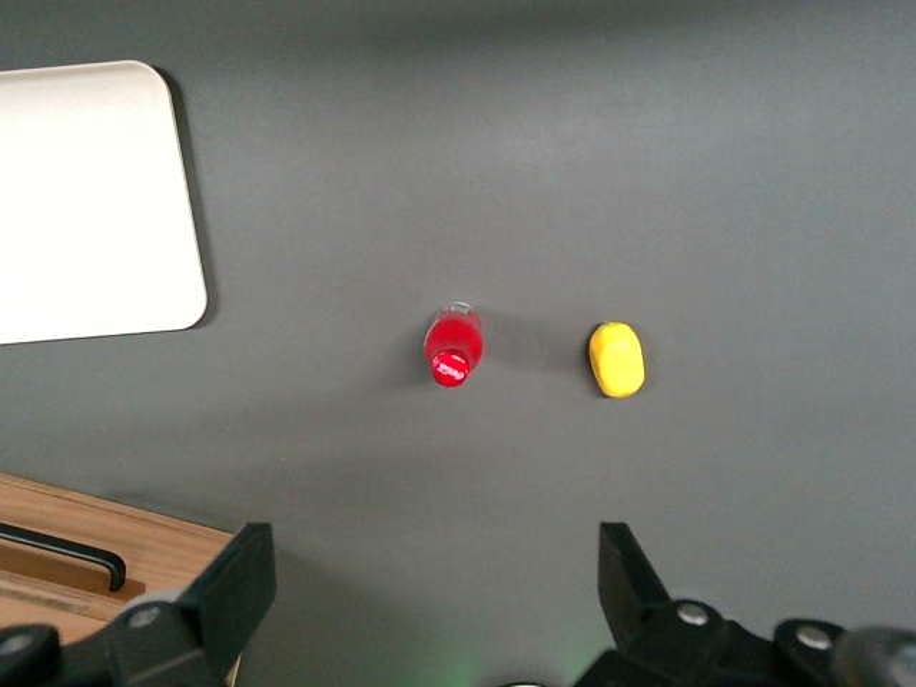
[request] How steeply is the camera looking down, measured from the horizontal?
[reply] 79°
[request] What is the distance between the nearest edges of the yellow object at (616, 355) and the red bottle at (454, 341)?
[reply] 0.118 m
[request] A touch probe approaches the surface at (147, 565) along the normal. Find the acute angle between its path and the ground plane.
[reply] 3°
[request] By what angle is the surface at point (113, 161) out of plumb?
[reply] 90°
